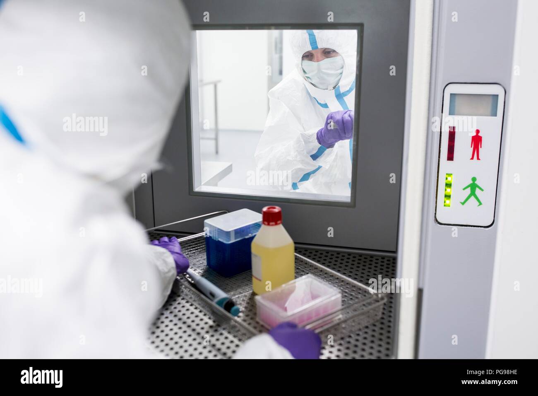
Seen from the camera, of the purple latex glove near (297, 340) and the clear plastic lid the further one is the clear plastic lid.
The bottle with red cap sits 1.38m from the camera.
The z-distance from the camera to the blue pipette tip box is 1.46m.
The segment joining the bottle with red cap near (272, 254) and the metal tray near (244, 297) has a length of 0.10m.
Between the surface at (500, 66) and the metal tray, the more distant from the lens is the metal tray.
The surface at (184, 126) appears at a camera distance of 1.64m.
The surface at (536, 326) has a depth from the camera of 1.20m.
